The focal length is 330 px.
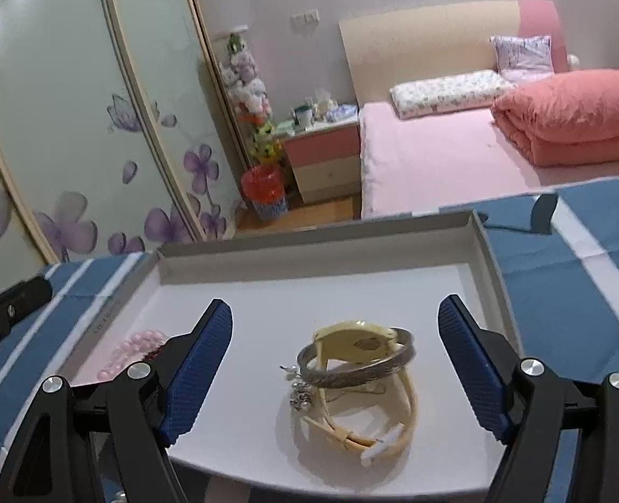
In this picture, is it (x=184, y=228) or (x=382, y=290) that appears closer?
(x=382, y=290)

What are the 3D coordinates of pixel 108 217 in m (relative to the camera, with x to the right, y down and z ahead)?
(-0.790, -0.111, 1.123)

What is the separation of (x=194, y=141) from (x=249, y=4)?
975mm

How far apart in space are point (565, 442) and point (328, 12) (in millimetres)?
2177

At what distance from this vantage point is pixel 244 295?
0.980ft

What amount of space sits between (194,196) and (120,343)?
150.6cm

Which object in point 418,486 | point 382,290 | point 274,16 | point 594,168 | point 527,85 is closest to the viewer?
point 418,486

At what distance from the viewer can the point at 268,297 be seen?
0.29 m

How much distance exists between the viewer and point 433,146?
3.870 feet

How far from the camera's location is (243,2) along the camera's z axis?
1658 millimetres

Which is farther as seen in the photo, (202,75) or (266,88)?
(266,88)

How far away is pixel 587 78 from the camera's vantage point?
0.73 m

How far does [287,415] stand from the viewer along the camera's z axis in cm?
18.8

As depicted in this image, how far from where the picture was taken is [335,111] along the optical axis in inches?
72.31

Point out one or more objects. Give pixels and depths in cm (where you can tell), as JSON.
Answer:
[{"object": "small silver charm", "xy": [302, 396], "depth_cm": 19.8}, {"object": "cream watch", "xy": [369, 425], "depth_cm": 16.7}, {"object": "white shallow tray", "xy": [315, 243], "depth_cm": 29.5}, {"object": "silver bangle", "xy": [358, 364]}]

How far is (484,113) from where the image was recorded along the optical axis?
1.33 m

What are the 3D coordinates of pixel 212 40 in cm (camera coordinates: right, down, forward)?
(-67.3, -136.0, 179.5)

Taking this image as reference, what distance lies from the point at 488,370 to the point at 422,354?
12.9cm
